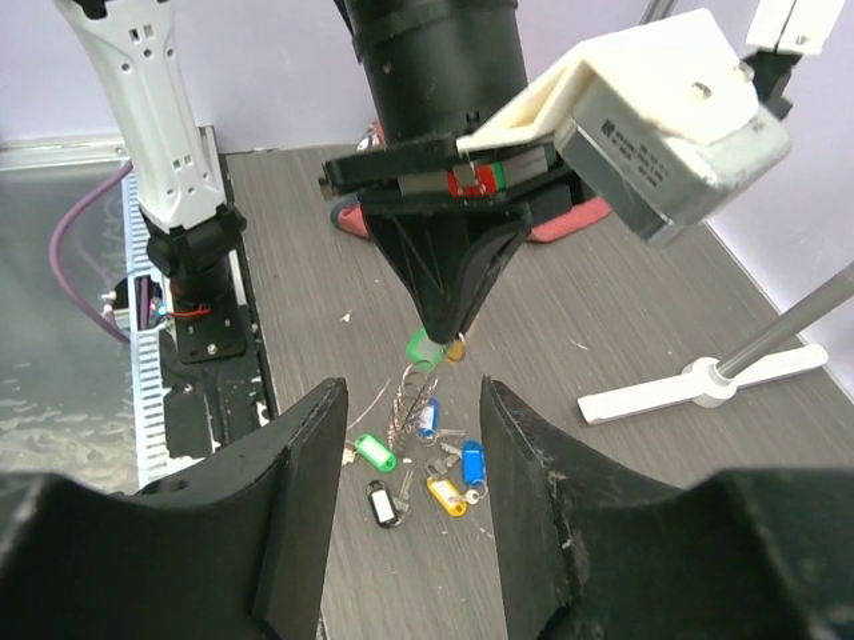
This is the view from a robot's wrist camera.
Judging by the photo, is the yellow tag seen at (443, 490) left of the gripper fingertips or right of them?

right

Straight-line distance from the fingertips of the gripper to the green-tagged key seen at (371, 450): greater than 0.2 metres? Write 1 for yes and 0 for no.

1

